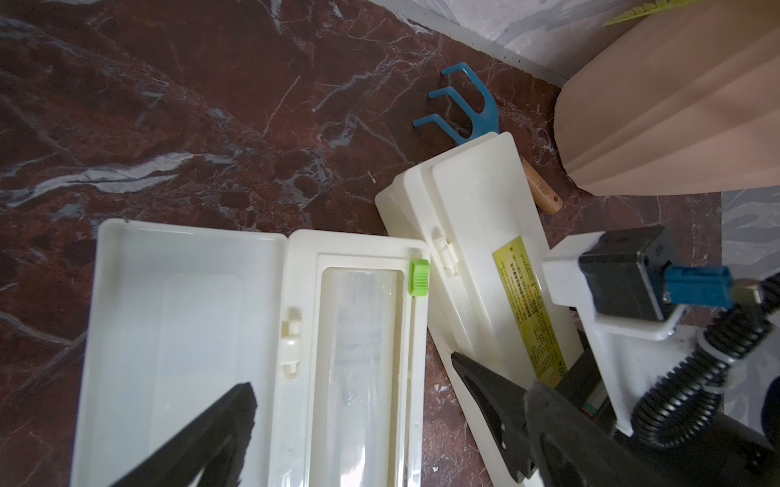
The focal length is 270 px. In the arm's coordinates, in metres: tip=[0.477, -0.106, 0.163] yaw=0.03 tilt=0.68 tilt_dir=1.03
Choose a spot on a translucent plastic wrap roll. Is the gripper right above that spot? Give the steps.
Translucent plastic wrap roll: pixel (363, 337)
Spot straight below the gripper: (338, 341)
Offset right in the image ≈ 0.016 m
Offset up in the image ≈ 0.001 m
Image right, in the arm's axes = (cos(yaw), sin(yaw)) = (cos(0.03), sin(0.03)) = (1.000, 0.030)
Image up, in the arm's axes = (-sin(yaw), cos(yaw)) = (-0.030, 1.000)
Move = offset right · image right + offset up · image up = 0.016 · (1.000, 0.030) + 0.001 · (-0.030, 1.000) = (0.016, 0.001) m
New position = tip + move = (0.477, -0.106) + (0.016, 0.001) = (0.493, -0.105) m
Length of the move = √(0.016² + 0.001²) = 0.016 m
Lined up (within 0.02 m)? 0.016 < 0.02, so yes
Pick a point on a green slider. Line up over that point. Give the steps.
Green slider: pixel (418, 276)
Spot straight below the gripper: (338, 341)
Offset right in the image ≈ 0.047 m
Offset up in the image ≈ 0.037 m
Image right, in the arm's axes = (cos(yaw), sin(yaw)) = (cos(0.03), sin(0.03)) = (1.000, 0.030)
Image up, in the arm's axes = (-sin(yaw), cos(yaw)) = (-0.030, 1.000)
Move = offset right · image right + offset up · image up = 0.047 · (1.000, 0.030) + 0.037 · (-0.030, 1.000) = (0.046, 0.038) m
New position = tip + move = (0.477, -0.106) + (0.046, 0.038) = (0.523, -0.068) m
Length of the move = √(0.046² + 0.038²) = 0.060 m
Lined up before the move (within 0.02 m)? 0.060 ≥ 0.02, so no
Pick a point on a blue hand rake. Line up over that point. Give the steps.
Blue hand rake: pixel (485, 122)
Spot straight below the gripper: (338, 341)
Offset right in the image ≈ 0.161 m
Offset up in the image ≈ 0.181 m
Image right, in the arm's axes = (cos(yaw), sin(yaw)) = (cos(0.03), sin(0.03)) = (1.000, 0.030)
Image up, in the arm's axes = (-sin(yaw), cos(yaw)) = (-0.030, 1.000)
Move = offset right · image right + offset up · image up = 0.161 · (1.000, 0.030) + 0.181 · (-0.030, 1.000) = (0.156, 0.186) m
New position = tip + move = (0.477, -0.106) + (0.156, 0.186) = (0.633, 0.080) m
Length of the move = √(0.156² + 0.186²) = 0.243 m
Lined up before the move (within 0.02 m)? 0.243 ≥ 0.02, so no
